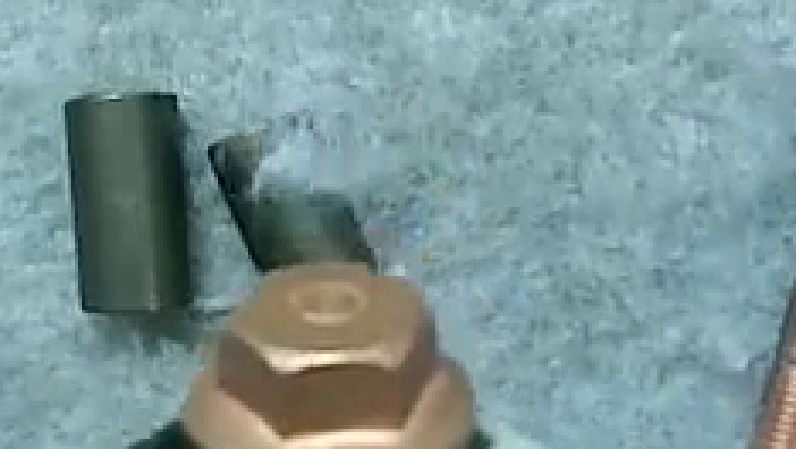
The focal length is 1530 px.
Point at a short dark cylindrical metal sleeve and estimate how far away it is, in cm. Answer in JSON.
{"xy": [120, 134], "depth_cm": 23.6}
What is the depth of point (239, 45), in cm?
25.1
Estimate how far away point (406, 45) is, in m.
0.250
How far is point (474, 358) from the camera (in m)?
0.248
